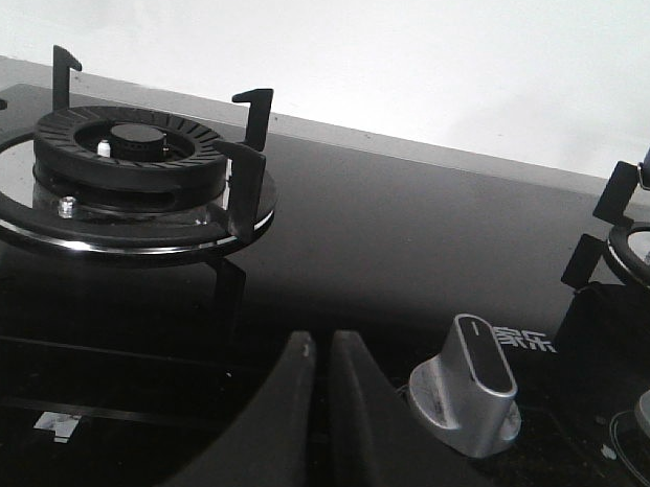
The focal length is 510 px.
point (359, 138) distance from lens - 55.4 centimetres.
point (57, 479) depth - 15.3 centimetres.
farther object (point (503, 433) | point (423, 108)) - Point (423, 108).
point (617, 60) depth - 55.7 centimetres.
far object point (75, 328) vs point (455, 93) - Point (455, 93).
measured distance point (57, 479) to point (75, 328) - 6.9 centimetres.
